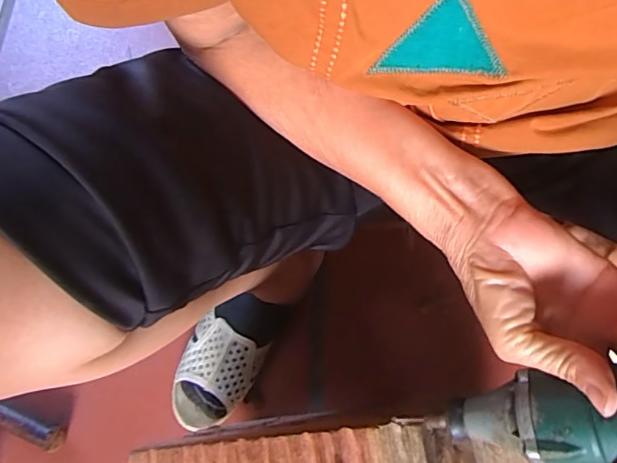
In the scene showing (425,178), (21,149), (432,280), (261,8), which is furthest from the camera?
(432,280)

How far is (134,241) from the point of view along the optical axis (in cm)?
21.5

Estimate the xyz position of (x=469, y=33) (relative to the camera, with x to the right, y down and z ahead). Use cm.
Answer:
(8.4, -10.4, 25.0)

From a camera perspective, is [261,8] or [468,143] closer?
[261,8]

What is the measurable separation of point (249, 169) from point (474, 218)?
0.14 metres

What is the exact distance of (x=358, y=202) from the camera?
0.38 meters

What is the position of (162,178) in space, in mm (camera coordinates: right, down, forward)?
(-69, -26, 232)

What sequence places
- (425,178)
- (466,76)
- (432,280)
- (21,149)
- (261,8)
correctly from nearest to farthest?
(21,149)
(261,8)
(466,76)
(425,178)
(432,280)

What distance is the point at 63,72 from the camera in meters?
0.73

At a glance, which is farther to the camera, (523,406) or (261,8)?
(523,406)

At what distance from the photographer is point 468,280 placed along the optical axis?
0.950 ft

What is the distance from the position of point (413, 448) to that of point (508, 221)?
0.16m

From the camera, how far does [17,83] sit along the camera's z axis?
73.4cm

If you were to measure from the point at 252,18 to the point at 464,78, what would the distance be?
118mm

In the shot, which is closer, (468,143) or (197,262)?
(197,262)

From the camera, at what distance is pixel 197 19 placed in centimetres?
27.0

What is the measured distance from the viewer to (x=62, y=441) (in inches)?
22.25

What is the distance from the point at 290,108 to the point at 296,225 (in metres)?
0.08

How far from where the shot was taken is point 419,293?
581 mm

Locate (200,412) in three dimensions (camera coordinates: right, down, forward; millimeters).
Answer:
(-118, 194, 550)

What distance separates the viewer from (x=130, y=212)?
0.21 meters

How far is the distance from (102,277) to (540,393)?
0.743 feet

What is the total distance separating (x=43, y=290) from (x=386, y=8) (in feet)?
0.65
